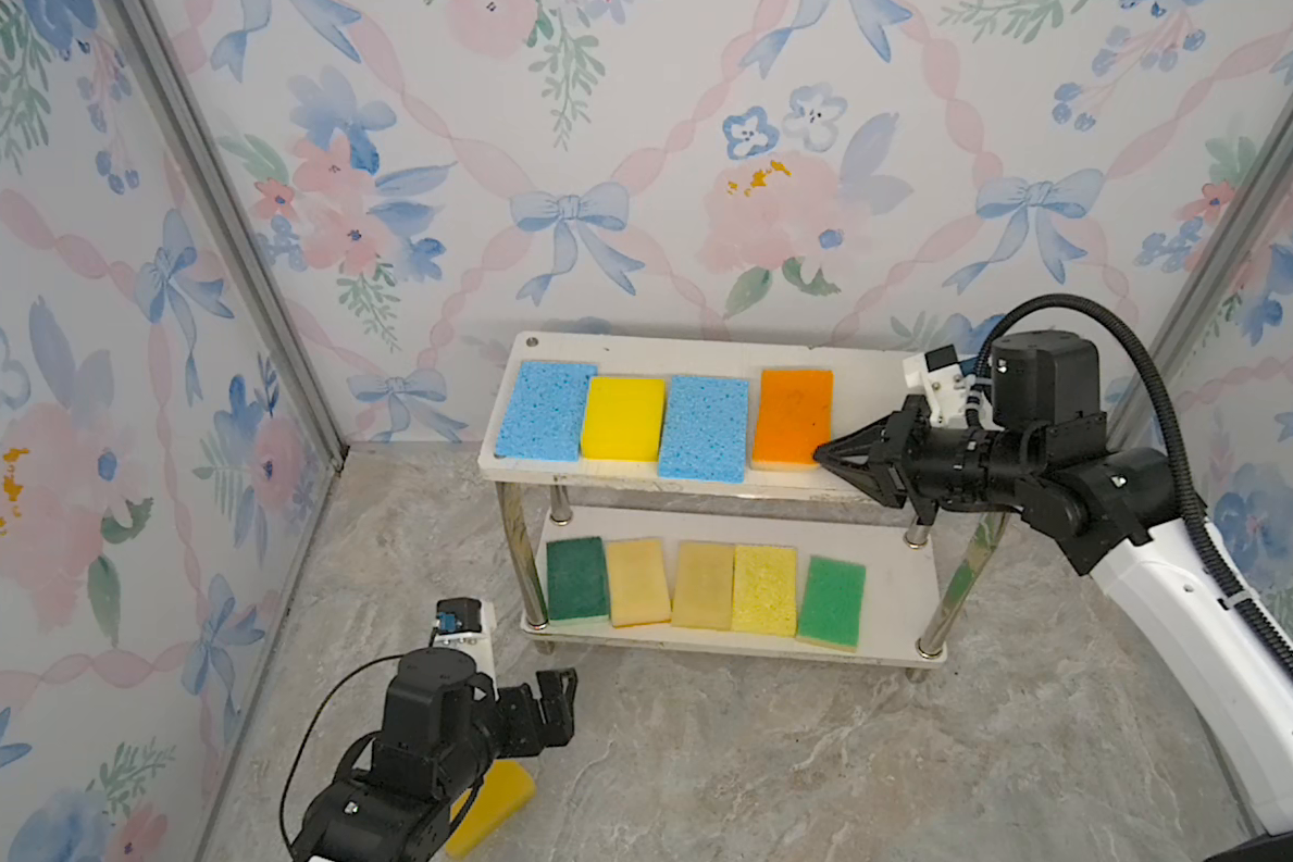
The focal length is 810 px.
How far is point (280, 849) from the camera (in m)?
0.86
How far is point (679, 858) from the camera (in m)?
0.85
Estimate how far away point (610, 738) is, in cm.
93.8
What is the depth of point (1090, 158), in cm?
92.7
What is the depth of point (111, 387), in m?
0.78
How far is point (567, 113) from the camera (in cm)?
89.6
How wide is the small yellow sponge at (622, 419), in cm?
7.4
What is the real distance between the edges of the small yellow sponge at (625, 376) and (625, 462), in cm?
9.2
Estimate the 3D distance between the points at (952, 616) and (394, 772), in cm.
58.2
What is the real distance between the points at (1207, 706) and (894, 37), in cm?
71.7
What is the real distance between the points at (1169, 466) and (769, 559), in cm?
53.7
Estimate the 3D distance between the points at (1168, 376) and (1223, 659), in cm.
79.4
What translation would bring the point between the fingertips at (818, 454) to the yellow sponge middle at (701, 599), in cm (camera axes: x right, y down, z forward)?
-9.5, 14.8, 24.7
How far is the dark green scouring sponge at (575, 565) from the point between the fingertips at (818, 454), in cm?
38.8
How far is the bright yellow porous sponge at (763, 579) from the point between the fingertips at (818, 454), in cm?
29.4
